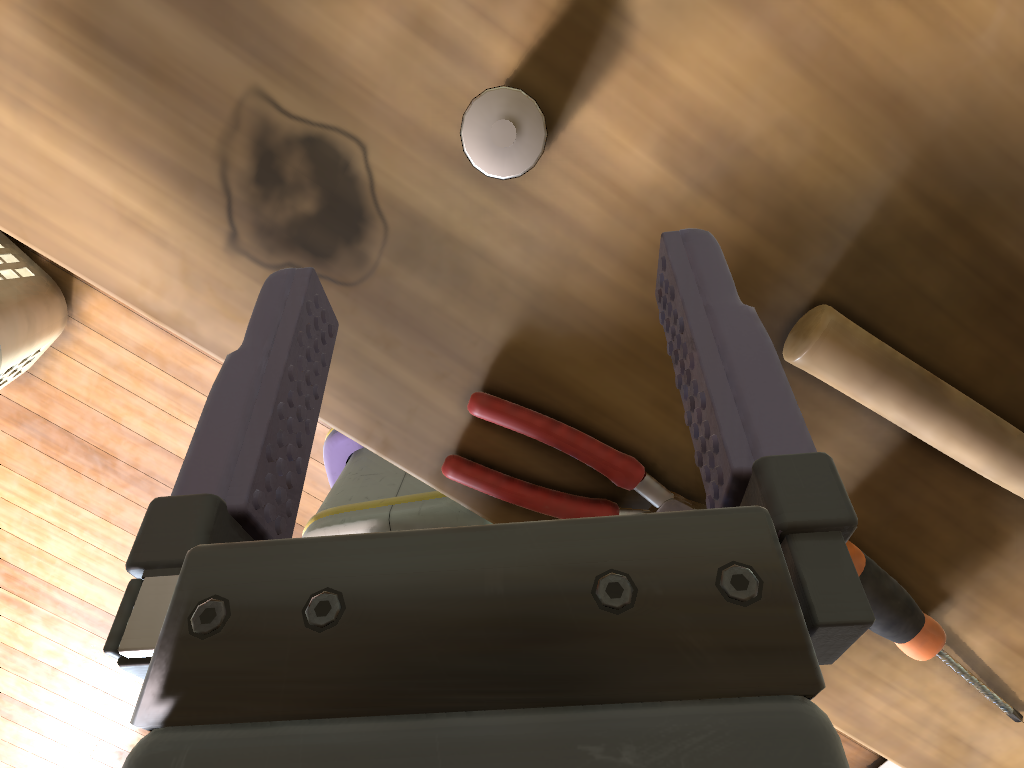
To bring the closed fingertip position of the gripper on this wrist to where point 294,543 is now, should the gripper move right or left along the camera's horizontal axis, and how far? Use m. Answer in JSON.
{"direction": "left", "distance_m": 0.021}

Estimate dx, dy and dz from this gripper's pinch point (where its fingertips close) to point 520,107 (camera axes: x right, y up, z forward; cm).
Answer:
(0.8, 8.2, 10.2)

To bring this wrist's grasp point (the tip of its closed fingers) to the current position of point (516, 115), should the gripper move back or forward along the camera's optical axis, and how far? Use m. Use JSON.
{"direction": "forward", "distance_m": 0.103}

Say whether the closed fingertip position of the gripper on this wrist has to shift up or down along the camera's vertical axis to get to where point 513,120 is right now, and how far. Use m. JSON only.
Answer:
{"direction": "up", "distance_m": 0.078}

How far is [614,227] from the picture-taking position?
0.986 feet

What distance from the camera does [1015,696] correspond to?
1.289 ft

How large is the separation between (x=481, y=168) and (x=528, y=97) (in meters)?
0.03

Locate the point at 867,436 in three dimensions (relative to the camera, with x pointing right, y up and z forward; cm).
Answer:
(19.3, -2.9, 33.4)

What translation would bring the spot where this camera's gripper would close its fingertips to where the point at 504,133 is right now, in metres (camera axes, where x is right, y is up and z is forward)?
(0.002, 0.073, 0.103)

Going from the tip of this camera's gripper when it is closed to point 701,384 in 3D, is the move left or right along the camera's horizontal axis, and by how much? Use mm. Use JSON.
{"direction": "right", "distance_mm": 35}

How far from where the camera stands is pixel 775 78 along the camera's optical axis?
276 mm

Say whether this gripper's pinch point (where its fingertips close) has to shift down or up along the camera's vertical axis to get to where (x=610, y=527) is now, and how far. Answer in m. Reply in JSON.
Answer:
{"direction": "down", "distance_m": 0.038}

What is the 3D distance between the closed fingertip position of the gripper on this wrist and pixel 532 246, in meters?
0.18

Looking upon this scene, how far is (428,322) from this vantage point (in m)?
0.32

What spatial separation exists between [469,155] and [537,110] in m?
0.03

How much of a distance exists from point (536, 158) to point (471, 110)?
0.03 meters

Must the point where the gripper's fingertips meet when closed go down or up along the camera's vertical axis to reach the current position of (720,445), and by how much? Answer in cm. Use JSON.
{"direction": "down", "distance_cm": 3.1}

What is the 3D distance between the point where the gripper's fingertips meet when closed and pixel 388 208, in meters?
0.19

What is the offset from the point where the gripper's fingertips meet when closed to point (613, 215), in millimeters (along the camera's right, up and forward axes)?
(54, 60, 170)

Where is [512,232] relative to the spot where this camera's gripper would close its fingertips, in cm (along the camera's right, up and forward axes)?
(0.5, 5.3, 17.5)
